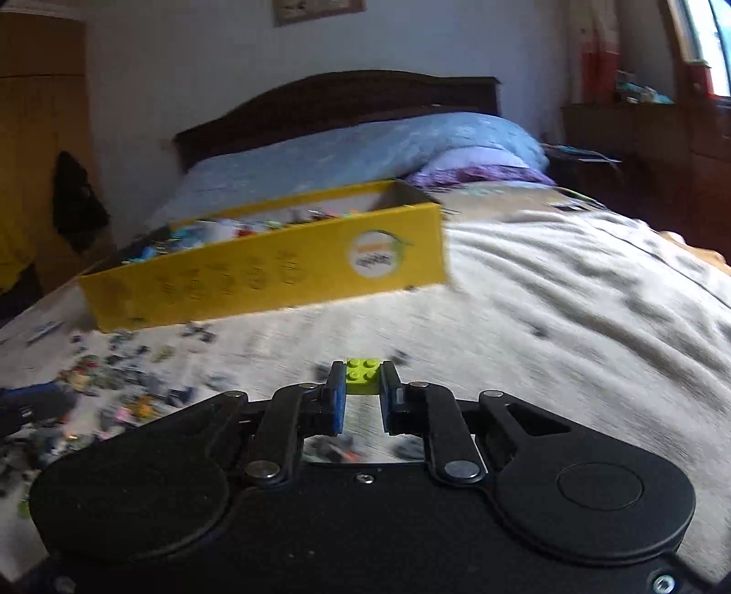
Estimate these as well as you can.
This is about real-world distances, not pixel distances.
From the spot at [157, 67] to the spot at [640, 260] it is 282.7cm.
The z-distance from the camera to the spot at [157, 67] is 175.5cm.
Going straight from the spot at [614, 147] to the spot at [269, 352] covers 192.2cm.
The estimated depth of the spot at [308, 374] from the camera is 26.7cm.
The spot at [432, 374] has a depth from the camera of 24.4cm.
